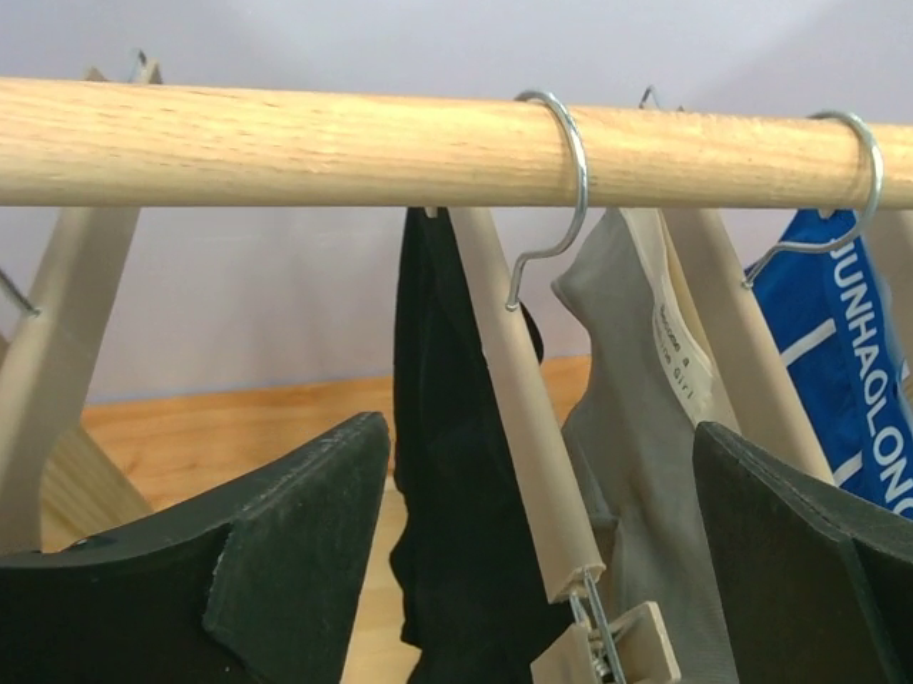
### Euclidean distance, fingertips → the metal hook at column 875, row 195?
Estimated at 12.9 centimeters.

